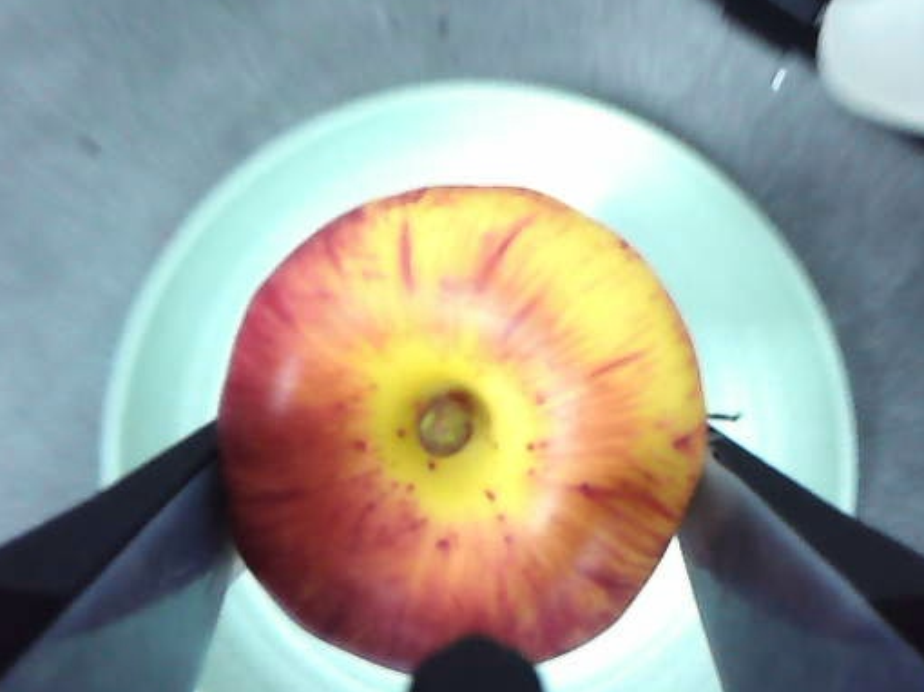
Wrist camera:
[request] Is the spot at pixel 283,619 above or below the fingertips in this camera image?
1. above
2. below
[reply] 2
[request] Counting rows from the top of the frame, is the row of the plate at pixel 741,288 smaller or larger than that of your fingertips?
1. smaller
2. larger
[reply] 1
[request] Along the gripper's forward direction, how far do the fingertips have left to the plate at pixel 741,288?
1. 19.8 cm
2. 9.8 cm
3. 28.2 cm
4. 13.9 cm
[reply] 2
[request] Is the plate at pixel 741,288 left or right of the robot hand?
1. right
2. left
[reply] 1
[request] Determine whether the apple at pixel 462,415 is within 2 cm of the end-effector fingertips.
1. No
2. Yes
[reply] 1
